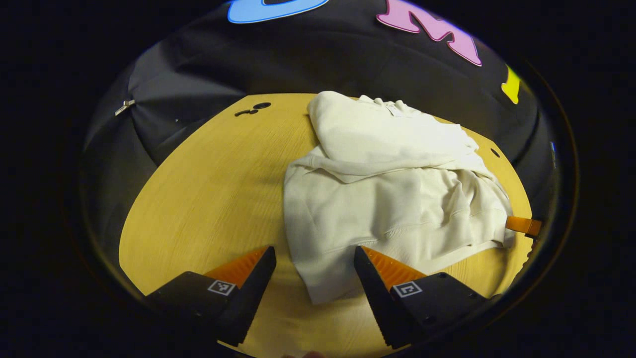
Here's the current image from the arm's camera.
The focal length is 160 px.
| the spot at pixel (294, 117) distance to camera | 336 mm |
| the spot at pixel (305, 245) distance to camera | 147 mm |
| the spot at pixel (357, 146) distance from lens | 241 mm |
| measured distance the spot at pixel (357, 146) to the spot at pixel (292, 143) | 109 mm |
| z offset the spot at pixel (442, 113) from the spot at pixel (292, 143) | 104 mm |
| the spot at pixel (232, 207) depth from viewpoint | 182 mm |
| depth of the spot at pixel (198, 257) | 133 mm |
